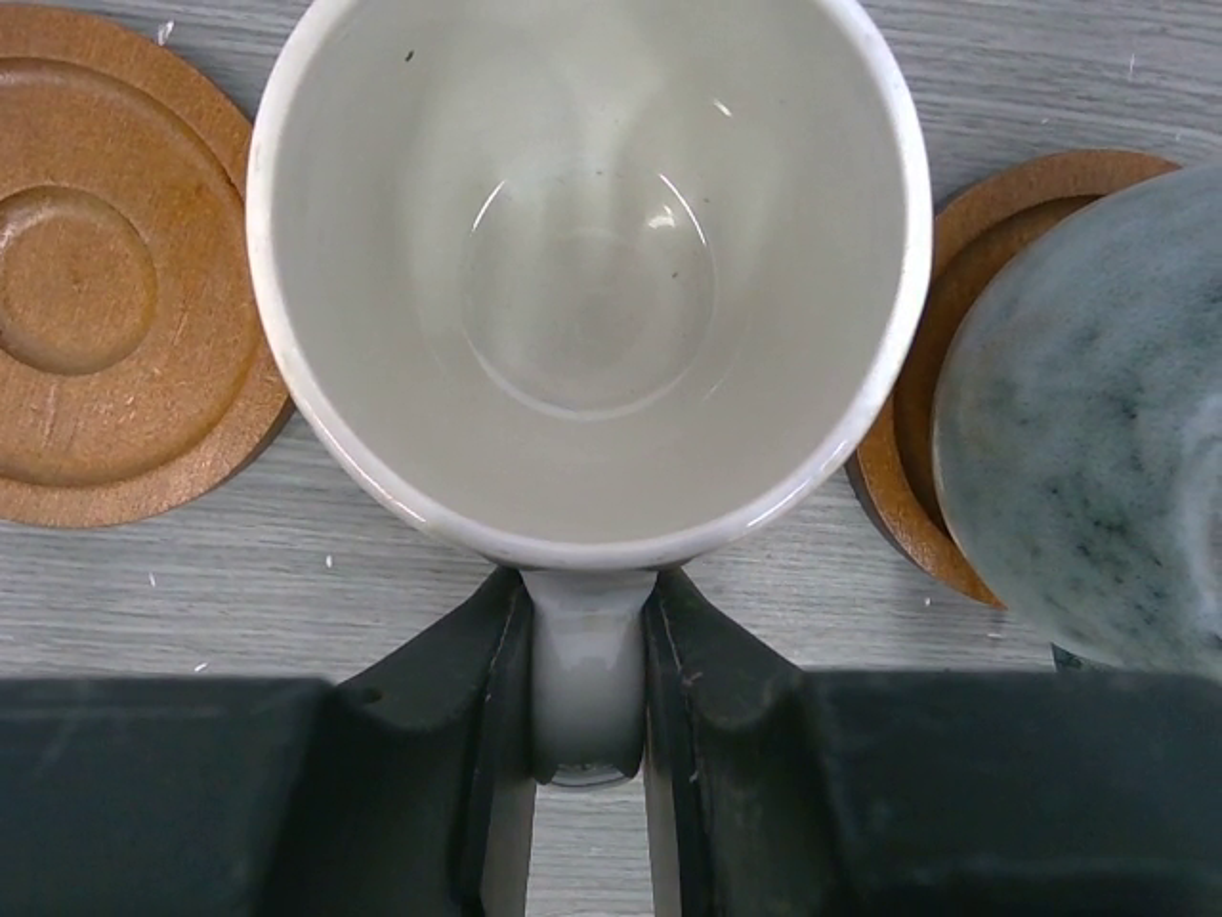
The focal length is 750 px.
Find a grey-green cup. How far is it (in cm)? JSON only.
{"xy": [1087, 421], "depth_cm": 11.0}
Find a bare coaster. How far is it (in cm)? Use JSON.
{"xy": [98, 266], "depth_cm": 16.5}
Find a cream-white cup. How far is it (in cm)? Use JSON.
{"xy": [590, 266], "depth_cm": 16.0}
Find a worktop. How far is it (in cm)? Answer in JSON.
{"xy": [1070, 79], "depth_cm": 17.6}
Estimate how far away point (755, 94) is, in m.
0.114
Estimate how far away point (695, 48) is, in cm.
11.3
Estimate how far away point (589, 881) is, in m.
0.201
